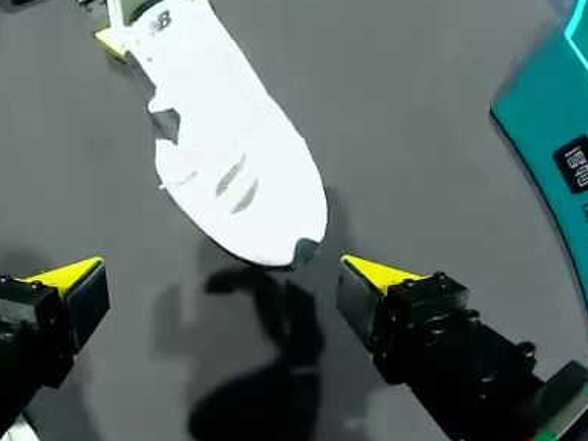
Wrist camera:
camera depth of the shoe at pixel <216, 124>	0.195 meters
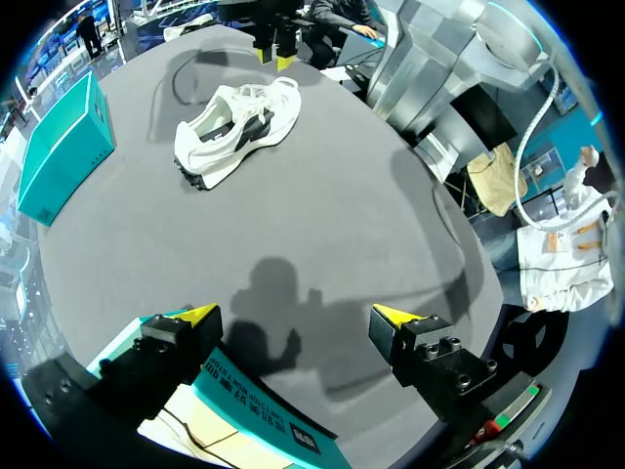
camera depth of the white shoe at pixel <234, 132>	0.272 meters
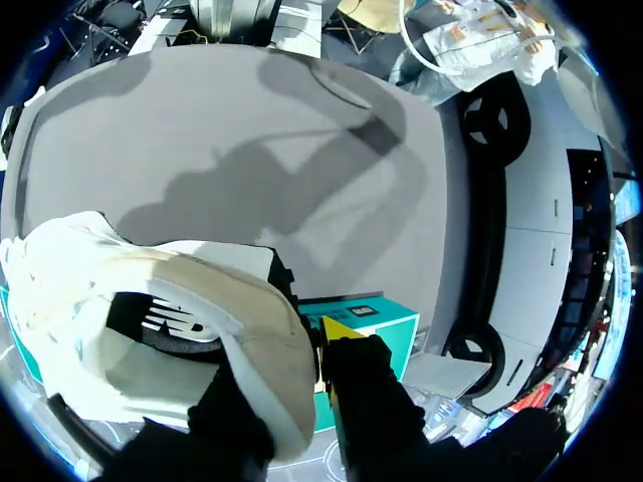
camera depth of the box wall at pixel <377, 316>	0.394 meters
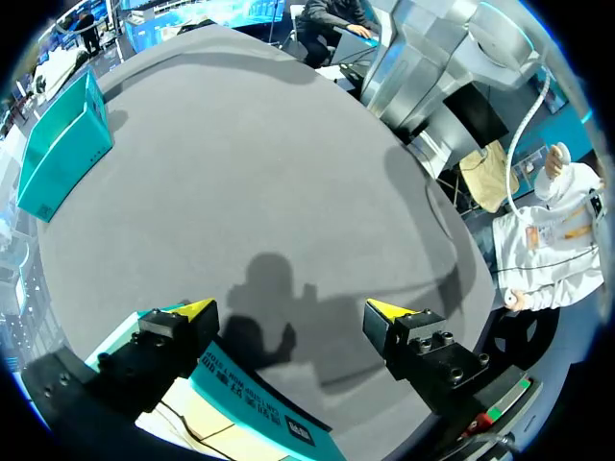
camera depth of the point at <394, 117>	0.707 meters
